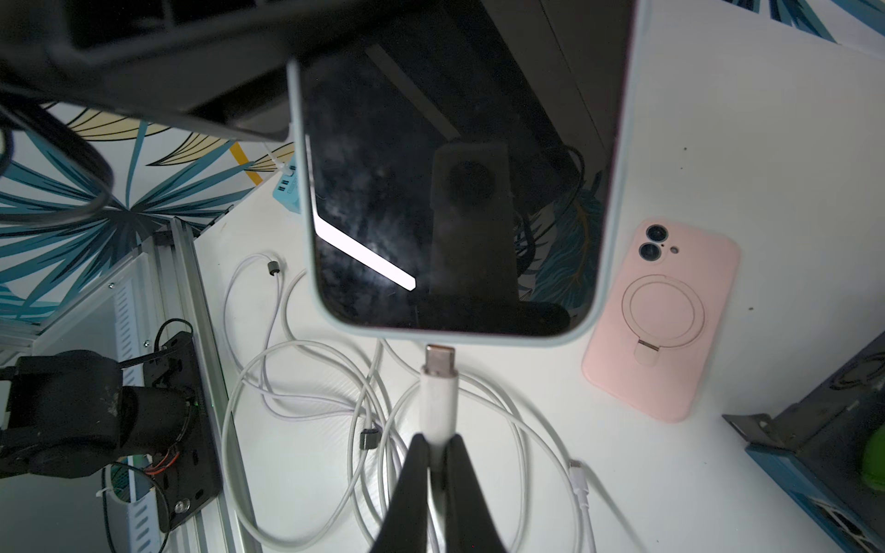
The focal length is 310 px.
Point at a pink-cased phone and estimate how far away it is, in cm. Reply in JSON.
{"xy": [646, 354], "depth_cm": 24.8}
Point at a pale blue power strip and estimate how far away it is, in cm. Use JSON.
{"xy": [287, 197], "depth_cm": 40.8}
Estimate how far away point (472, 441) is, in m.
0.273
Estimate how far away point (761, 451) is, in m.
0.203
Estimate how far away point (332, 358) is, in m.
0.343
